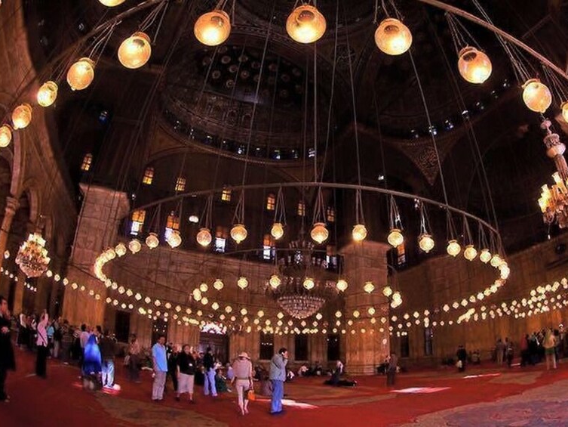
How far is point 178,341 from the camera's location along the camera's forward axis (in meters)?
21.1

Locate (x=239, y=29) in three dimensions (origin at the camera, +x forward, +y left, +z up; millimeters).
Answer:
(18995, 1596, 6635)

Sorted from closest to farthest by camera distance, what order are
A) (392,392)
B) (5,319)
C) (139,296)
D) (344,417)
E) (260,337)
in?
(5,319) < (344,417) < (392,392) < (139,296) < (260,337)

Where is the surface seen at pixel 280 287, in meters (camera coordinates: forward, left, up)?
(16.36, 0.08, -2.32)

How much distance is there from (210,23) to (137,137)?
45.0 ft

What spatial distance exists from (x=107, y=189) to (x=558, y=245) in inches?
587

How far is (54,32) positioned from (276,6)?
333 inches

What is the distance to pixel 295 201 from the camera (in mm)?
24826

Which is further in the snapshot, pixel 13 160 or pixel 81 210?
pixel 81 210

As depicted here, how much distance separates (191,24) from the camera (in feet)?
59.1

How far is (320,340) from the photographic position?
76.5 feet

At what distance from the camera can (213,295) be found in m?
21.7

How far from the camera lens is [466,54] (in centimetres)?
376

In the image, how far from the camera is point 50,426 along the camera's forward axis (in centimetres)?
603

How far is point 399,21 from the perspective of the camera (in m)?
3.57

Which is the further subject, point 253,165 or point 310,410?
point 253,165

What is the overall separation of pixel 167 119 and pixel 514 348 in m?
15.9

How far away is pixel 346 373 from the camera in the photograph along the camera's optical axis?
1858cm

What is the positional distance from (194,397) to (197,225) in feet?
43.0

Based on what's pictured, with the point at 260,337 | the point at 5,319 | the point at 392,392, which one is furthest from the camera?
the point at 260,337

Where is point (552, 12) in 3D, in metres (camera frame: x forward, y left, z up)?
(12.86, -6.83, 5.11)

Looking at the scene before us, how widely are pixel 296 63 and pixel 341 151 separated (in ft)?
13.5

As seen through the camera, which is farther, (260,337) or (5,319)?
(260,337)
